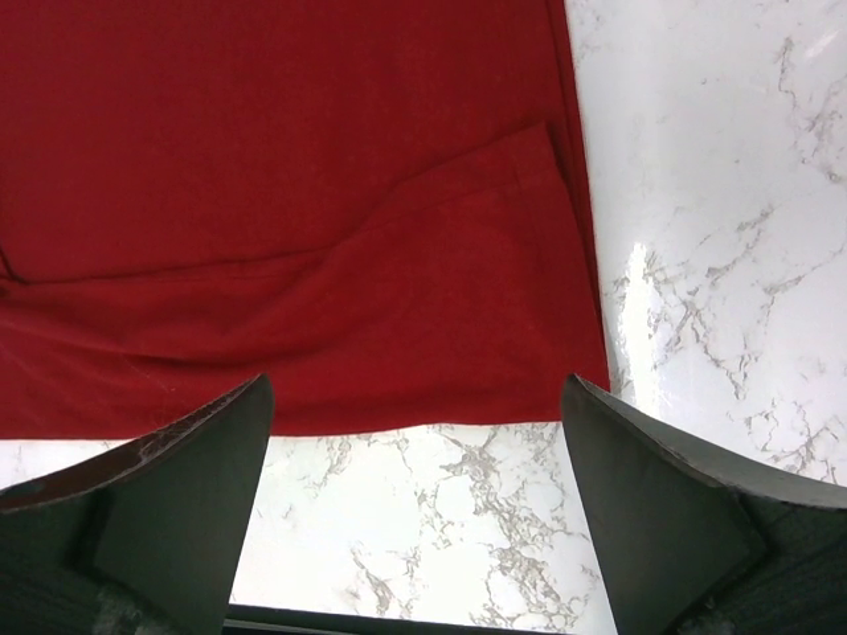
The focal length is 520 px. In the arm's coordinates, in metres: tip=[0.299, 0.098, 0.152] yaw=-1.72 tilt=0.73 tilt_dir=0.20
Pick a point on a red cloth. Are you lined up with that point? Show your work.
Red cloth: at (240, 197)
Where the gripper would land, going straight down: (491, 310)
Offset right in the image ≈ -0.151 m
Offset up in the image ≈ 0.062 m
Image right, in the arm's axes = (cos(yaw), sin(yaw)) = (cos(-1.72), sin(-1.72)) = (-0.149, -0.989)
Image up, in the arm's axes = (-sin(yaw), cos(yaw)) = (0.989, -0.149)
Move = offset right · image right + offset up · image up = -0.151 · (-0.149, -0.989) + 0.062 · (0.989, -0.149) = (0.084, 0.140) m
Goal = tip + move = (0.299, 0.098) + (0.084, 0.140) = (0.383, 0.238) m
Length of the move = √(0.084² + 0.140²) = 0.163 m
Lined up (within 0.02 m)? 0.163 ≥ 0.02, so no
